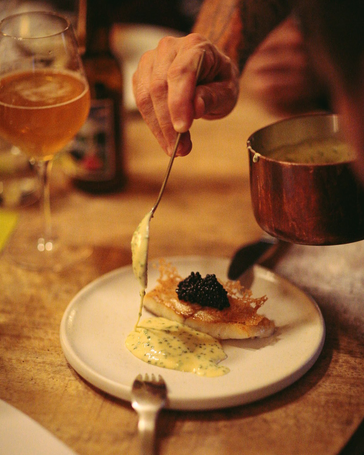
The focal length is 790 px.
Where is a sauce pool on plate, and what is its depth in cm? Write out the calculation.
Position in the image: (176, 347)
Opposite edges: (129, 333), (228, 368)
Apparent span = sqrt((228 - 129)**2 + (368 - 333)**2) = 105 px
Physical span ~ 8.5 cm
Depth = focal length * physical span / apparent span = 790 * 8.5 / 105 = 64.0 cm
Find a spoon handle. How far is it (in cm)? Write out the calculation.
Position in the image: (175, 144)
Opposite edges: (152, 214), (204, 49)
Apparent span = sqrt((204 - 152)**2 + (214 - 49)**2) = 173 px
Physical span ~ 14.0 cm
Depth = focal length * physical span / apparent span = 790 * 14.0 / 173 = 63.9 cm
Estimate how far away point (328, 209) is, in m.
0.617
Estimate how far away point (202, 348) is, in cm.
64.4
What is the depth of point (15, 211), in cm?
90.1
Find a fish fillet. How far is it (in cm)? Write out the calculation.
Position in the image: (210, 315)
Opposite edges: (148, 292), (273, 326)
Apparent span = sqrt((273 - 148)**2 + (326 - 292)**2) = 130 px
Physical span ~ 11.3 cm
Depth = focal length * physical span / apparent span = 790 * 11.3 / 130 = 68.7 cm
